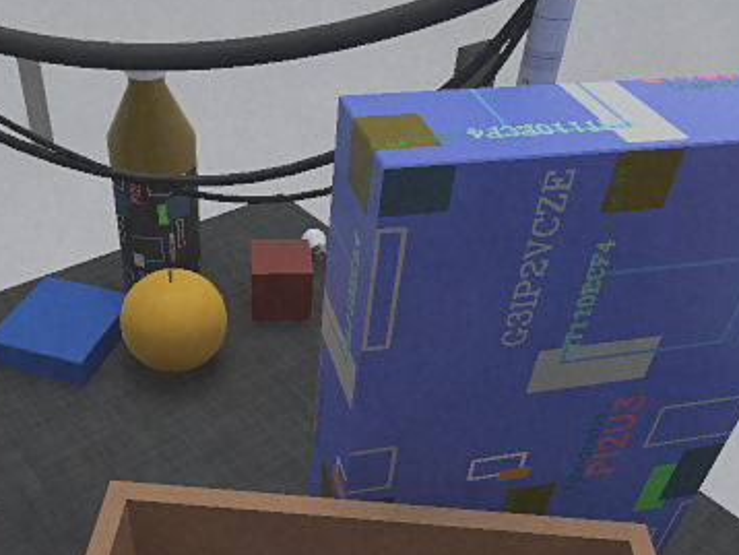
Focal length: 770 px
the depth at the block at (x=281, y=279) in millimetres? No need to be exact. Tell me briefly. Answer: I'd say 607 mm.
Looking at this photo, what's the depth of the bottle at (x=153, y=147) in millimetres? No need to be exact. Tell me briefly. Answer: 546 mm from the camera.
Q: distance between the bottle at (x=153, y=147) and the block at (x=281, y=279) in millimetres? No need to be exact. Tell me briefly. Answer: They're about 141 mm apart.
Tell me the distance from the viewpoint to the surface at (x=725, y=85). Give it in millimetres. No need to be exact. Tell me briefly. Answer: About 322 mm.
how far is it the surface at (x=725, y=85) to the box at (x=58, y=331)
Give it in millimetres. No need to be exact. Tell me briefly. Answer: That's roughly 455 mm.
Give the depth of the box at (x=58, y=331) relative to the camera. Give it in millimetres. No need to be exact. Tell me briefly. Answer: It's 558 mm away.
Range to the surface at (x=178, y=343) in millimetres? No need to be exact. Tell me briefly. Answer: Looks like 530 mm.
